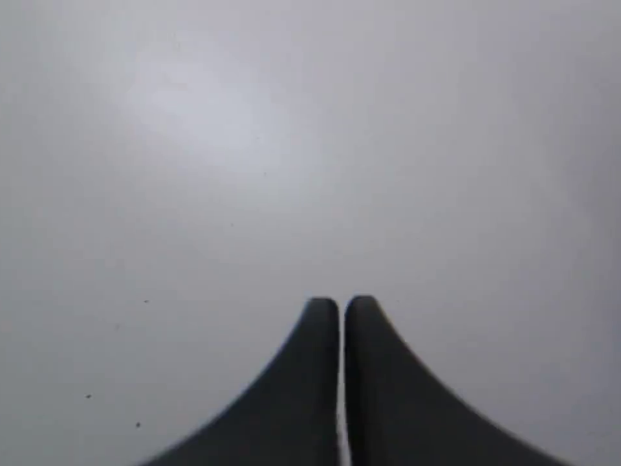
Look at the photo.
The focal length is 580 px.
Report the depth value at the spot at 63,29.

~29.3cm.

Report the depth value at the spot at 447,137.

~30.0cm.

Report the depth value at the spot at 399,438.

~6.7cm.

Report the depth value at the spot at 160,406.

~25.1cm.

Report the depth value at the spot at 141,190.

~27.4cm.

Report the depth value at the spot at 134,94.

~28.7cm.

